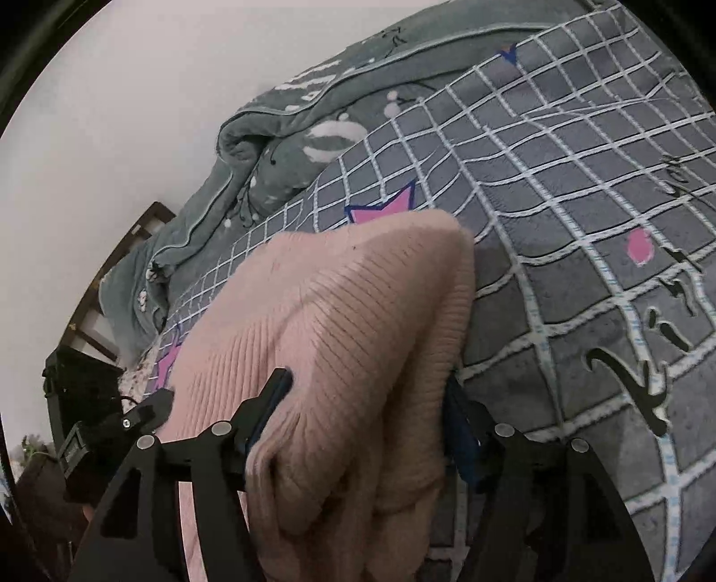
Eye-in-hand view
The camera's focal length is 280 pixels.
the depth at the surface at (x=298, y=220) (cm)?
Answer:
35.2 centimetres
What distance is there between the surface at (x=434, y=164) and the surface at (x=284, y=127) (cm)?
Answer:
27.5 centimetres
How far does the surface at (x=206, y=275) lie from the point of view of this shot (cm)?
Answer:
47.2 centimetres
Need depth of the surface at (x=313, y=79) from the camera. Give it in cm.
Answer:
38.3 centimetres
how far away is the surface at (x=434, y=164) from the camera in this shot
Give it in cm.
Answer:
23.4 centimetres
Check: the surface at (x=422, y=117) nearer than 12 centimetres to camera?
Answer:
No
From where the camera stands, is the surface at (x=284, y=127) or the surface at (x=550, y=338) closer?
Answer:
The surface at (x=550, y=338)
distance the surface at (x=313, y=79) and the surface at (x=550, y=338)
Give it in cm.
Answer:
55.4 centimetres
